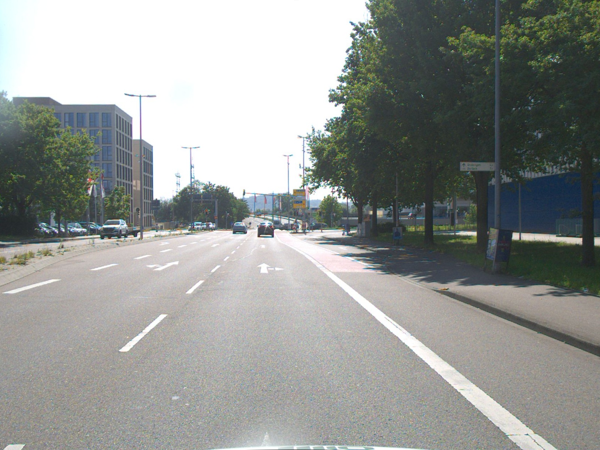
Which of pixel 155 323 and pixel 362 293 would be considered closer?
pixel 155 323

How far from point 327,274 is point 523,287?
666cm

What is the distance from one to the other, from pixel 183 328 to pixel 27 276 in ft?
29.8

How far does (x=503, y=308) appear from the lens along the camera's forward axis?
34.6 feet

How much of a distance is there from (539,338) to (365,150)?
1159 inches

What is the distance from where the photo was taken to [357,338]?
816 centimetres

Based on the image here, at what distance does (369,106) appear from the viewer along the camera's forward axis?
2837 centimetres

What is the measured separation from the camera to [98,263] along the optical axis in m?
21.8

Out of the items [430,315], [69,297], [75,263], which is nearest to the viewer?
[430,315]

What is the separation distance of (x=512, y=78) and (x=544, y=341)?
39.9 feet

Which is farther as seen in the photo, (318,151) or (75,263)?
(318,151)

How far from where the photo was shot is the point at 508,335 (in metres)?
8.50

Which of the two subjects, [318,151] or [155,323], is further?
[318,151]

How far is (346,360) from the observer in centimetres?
687

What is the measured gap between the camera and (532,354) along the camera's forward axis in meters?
7.14

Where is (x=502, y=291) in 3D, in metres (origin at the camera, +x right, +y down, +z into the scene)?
(4.24, 1.34, 12.75)

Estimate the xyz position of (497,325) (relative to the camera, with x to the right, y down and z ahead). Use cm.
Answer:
(303, 146, 932)

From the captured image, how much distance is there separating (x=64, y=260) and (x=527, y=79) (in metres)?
17.3

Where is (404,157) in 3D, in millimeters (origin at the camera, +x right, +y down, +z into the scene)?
(6778, -4205, 39419)

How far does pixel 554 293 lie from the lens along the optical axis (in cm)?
1221

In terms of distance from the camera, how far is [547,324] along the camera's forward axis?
8915mm

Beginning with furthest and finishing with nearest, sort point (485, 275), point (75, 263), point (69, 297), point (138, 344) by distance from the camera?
point (75, 263) → point (485, 275) → point (69, 297) → point (138, 344)

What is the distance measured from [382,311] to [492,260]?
9.96 m
